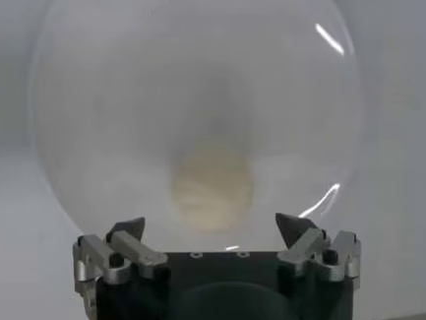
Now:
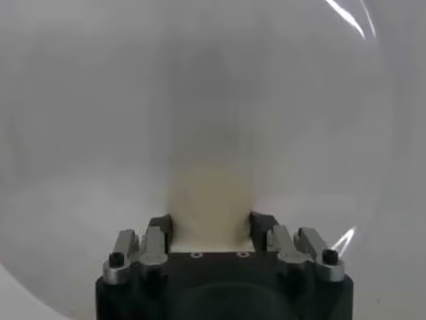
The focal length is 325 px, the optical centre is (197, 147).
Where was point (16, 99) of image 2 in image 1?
[78, 85]
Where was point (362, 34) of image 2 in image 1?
[344, 52]
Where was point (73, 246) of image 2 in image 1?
[112, 203]
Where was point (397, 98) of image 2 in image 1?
[369, 104]
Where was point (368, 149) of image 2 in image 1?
[344, 142]
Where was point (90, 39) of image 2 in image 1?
[137, 42]
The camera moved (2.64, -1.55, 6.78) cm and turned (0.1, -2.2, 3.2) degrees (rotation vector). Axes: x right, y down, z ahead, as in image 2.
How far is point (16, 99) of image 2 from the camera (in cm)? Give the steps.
Match in image 1: (78, 85)
Lens distortion: small
Without the rotation = (78, 85) rotated by (-0.1, 2.2, -3.2) degrees = (89, 93)
Disparity in x = 89 - 16 = 73 px
Pixels from centre = 89 - 197 = -108 px
Depth = (focal length · move right - pixels from centre · move ahead) / disparity = (325 · 2.64 - (-108) · 6.78) / 73 = (858 - (-732.24)) / 73 = 1590.24 / 73 = 21.8 cm
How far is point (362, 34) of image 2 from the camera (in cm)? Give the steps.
Match in image 1: (344, 52)
Lens distortion: small
Without the rotation = (344, 52) rotated by (-0.1, 2.2, -3.2) degrees = (354, 42)
Disparity in x = 354 - 362 = -8 px, too small to triangulate
Depth by eye ≈ 25.3 cm
